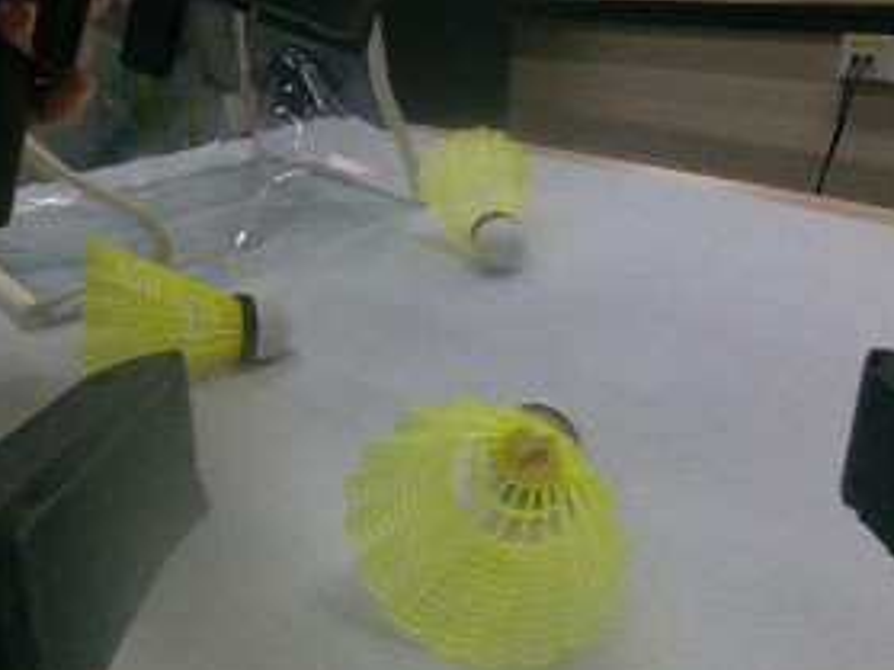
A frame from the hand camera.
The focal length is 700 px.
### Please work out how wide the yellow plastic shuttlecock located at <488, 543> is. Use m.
About 0.064 m

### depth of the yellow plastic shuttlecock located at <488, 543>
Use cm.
About 18.6 cm

